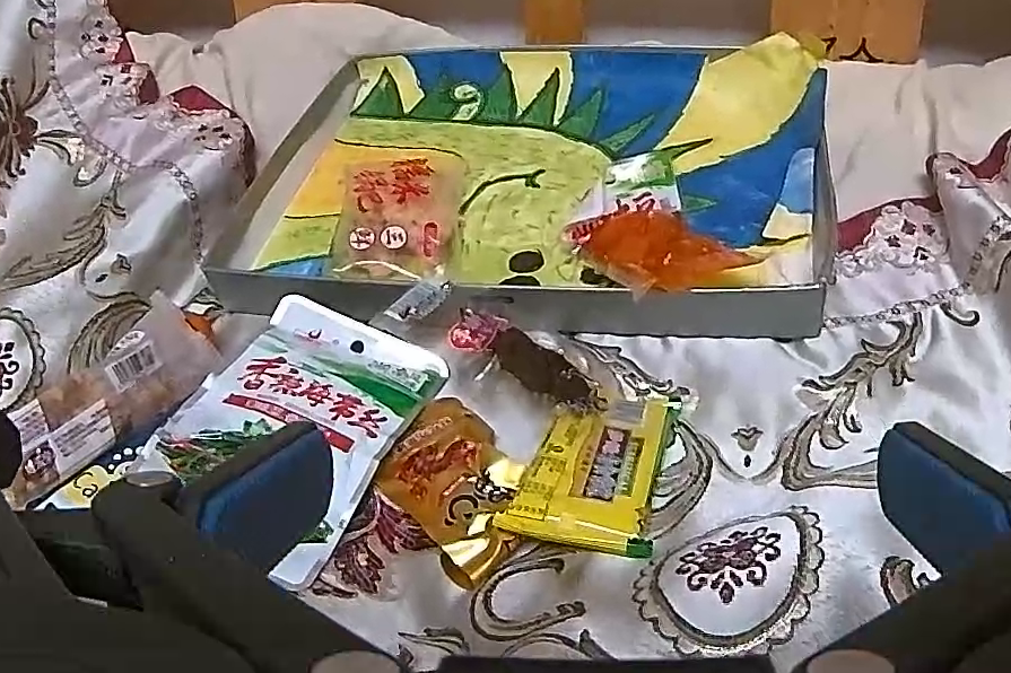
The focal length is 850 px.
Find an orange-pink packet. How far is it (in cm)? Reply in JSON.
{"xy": [391, 217], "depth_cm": 47.9}
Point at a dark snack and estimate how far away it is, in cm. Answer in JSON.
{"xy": [538, 364], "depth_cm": 37.7}
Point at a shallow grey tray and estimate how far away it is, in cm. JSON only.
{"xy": [515, 313], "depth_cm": 42.7}
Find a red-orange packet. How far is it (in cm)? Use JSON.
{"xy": [664, 253], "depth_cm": 42.6}
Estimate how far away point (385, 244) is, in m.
0.47
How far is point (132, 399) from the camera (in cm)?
35.5
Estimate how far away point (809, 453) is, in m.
0.35
